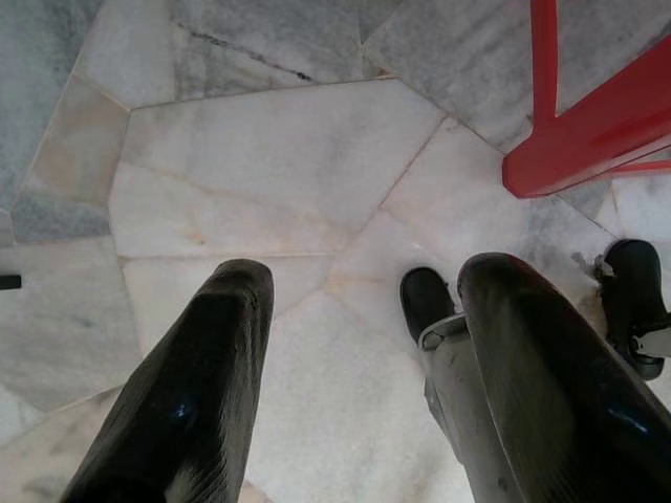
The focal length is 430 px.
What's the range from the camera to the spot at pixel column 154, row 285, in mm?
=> about 675 mm
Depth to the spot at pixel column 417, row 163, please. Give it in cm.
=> about 63.2 cm
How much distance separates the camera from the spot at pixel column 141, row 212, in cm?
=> about 67.4 cm
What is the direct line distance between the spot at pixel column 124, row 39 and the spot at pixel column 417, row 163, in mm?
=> about 502 mm
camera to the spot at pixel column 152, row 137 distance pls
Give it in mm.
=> about 668 mm
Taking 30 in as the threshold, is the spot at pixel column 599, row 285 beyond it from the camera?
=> nope
